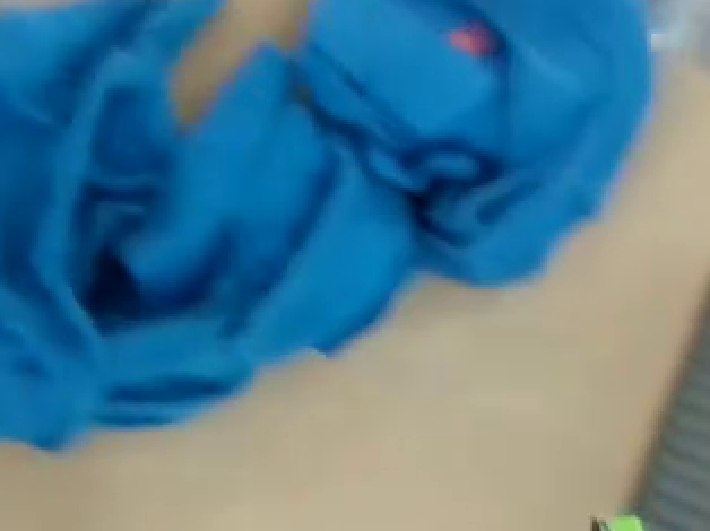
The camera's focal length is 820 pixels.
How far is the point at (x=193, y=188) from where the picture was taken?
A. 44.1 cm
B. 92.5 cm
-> A.
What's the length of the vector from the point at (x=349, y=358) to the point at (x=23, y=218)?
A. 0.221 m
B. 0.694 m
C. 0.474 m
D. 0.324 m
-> A.
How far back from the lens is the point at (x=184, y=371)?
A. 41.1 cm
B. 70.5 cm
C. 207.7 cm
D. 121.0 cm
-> A.
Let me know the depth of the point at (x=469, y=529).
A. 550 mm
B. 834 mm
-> A.
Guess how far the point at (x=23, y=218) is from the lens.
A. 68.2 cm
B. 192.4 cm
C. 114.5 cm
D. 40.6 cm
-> D.
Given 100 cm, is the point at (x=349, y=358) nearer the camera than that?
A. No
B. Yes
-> B.
